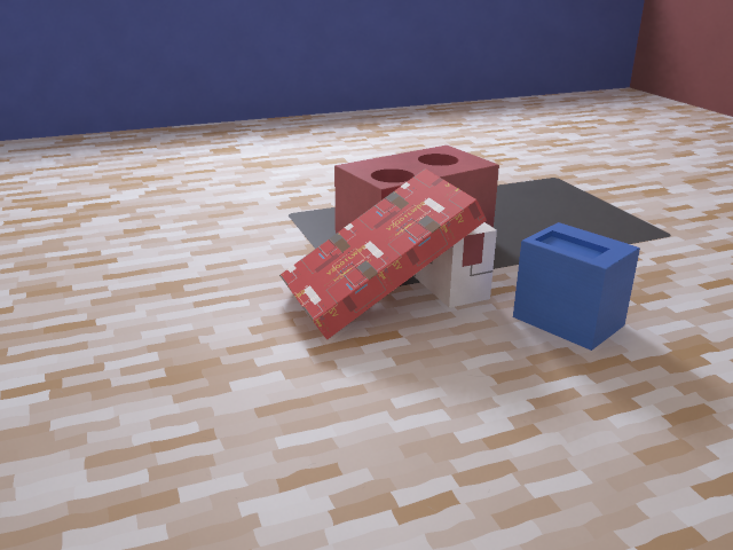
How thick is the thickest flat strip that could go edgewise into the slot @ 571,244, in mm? 26 mm
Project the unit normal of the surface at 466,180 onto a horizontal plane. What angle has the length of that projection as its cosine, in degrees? 0 deg
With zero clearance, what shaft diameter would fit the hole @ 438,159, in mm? 40 mm
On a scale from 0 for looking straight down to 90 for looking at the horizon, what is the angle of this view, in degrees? 64 deg
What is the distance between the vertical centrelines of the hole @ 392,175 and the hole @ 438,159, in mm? 68 mm
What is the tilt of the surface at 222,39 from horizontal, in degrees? 90 deg
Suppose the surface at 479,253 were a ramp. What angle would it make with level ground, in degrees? 90 deg
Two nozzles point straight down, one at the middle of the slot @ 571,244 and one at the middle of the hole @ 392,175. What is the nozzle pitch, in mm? 181 mm
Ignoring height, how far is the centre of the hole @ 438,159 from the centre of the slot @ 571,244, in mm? 194 mm
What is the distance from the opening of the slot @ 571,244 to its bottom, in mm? 5 mm
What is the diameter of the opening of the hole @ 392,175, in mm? 40 mm
